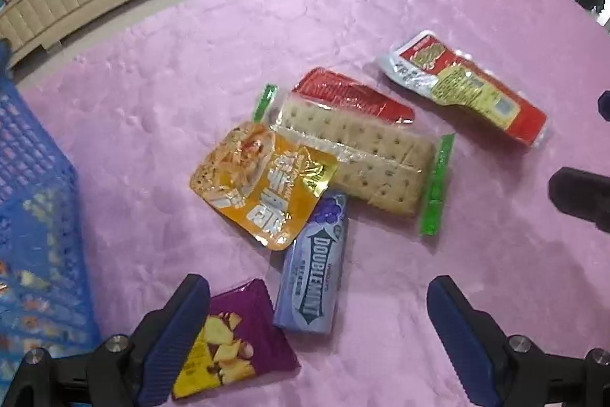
If the robot picked up the purple snack packet at (233, 341), it would carry it to the red packet at (354, 95) by moving it to the right in the frame.
The red packet at (354, 95), when compared with the orange foil pouch in the photo, sits on the right.
Toward the pale purple Doublemint gum pack, the orange foil pouch must move in the image in this vertical direction: down.
The way the purple snack packet at (233, 341) must go, vertically in the frame, to land at the red packet at (354, 95) is up.
